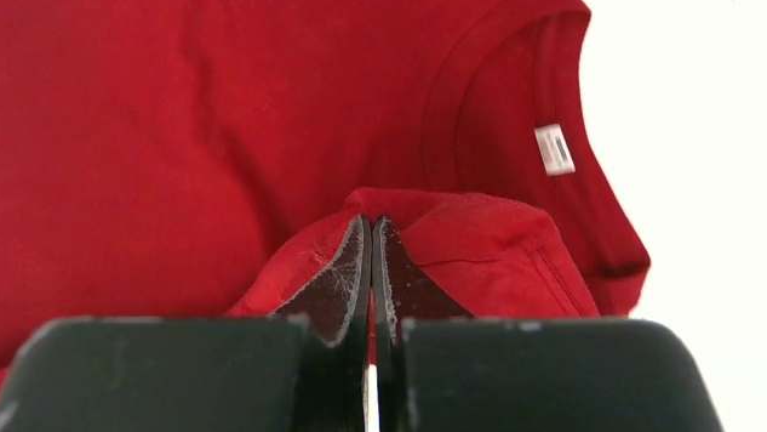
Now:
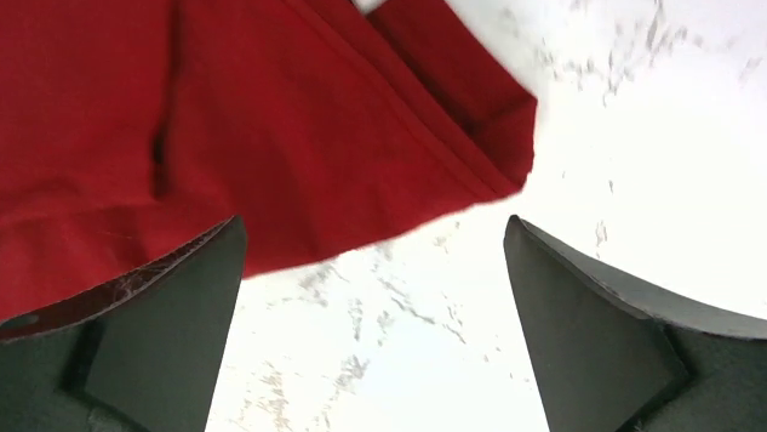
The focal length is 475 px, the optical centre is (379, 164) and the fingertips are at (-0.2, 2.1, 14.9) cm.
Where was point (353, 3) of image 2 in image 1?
[545, 167]
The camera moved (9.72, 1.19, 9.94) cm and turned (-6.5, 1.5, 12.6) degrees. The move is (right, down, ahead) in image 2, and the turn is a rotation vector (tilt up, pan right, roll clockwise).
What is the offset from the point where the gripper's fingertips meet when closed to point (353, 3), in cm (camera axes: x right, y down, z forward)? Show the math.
Match in image 1: (545, 167)
Lens distortion: small
With the camera's turn undone = (545, 167) rotated by (6.5, -1.5, -12.6) degrees = (524, 78)
Disparity in x = 524 - 353 = 171 px
Pixels from centre = 524 - 379 = 145 px
Depth = (focal length · move right - pixels from centre · move ahead) / disparity = (475 · 9.72 - 145 · 9.94) / 171 = (4617 - 1441.3) / 171 = 3175.7 / 171 = 18.6 cm
Right of the camera = (x - centre x) · depth / focal length = (353 - 379) · 18.6 / 475 = -1.0 cm
Down from the camera = (y - centre y) · depth / focal length = (3 - 164) · 18.6 / 475 = -6.3 cm
From the fingertips = (right, down, depth) - fingertips = (-1.0, -6.3, 18.6) - (-0.2, 2.1, 14.9) = (-0.8, -8.4, 3.7) cm
Between the fingers? no
